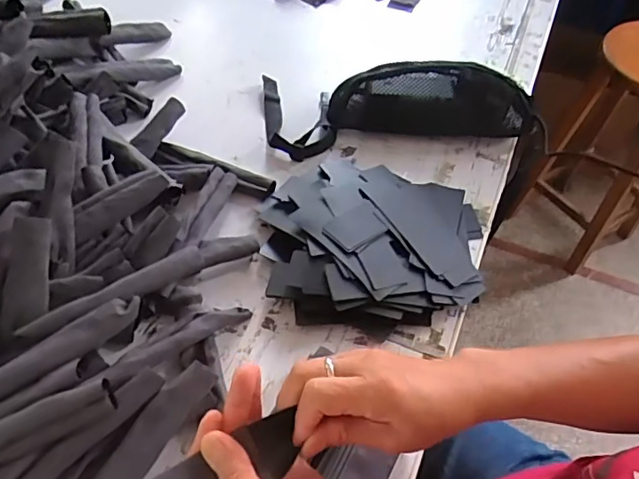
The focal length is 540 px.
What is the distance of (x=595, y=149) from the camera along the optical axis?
1.585 m

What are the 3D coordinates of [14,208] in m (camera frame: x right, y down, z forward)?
(-0.293, -0.030, 0.527)

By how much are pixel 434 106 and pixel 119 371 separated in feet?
1.802

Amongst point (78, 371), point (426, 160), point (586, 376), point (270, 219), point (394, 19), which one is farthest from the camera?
point (394, 19)

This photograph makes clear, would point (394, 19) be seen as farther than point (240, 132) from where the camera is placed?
Yes

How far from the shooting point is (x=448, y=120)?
2.642ft

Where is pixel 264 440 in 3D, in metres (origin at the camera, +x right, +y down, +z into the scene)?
(-0.035, 0.129, 0.345)

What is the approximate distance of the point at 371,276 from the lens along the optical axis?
573 millimetres

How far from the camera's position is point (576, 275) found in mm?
1576

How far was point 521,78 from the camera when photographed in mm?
901

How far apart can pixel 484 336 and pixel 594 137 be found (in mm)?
657

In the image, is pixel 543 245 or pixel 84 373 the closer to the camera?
pixel 84 373

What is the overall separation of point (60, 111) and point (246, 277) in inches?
12.16

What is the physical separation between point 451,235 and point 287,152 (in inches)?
10.12

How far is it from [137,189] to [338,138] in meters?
0.307

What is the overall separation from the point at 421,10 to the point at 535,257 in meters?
0.876

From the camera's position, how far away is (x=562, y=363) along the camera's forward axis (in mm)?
389

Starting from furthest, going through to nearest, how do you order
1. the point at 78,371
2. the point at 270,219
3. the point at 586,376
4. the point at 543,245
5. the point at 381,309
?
1. the point at 543,245
2. the point at 270,219
3. the point at 381,309
4. the point at 78,371
5. the point at 586,376

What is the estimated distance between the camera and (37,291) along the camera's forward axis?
1.687 feet

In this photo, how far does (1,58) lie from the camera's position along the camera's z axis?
2.116 feet

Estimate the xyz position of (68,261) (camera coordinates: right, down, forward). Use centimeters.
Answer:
(-25.4, 2.3, 55.3)

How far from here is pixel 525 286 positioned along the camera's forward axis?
1545 mm

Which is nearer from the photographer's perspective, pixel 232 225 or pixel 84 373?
pixel 84 373
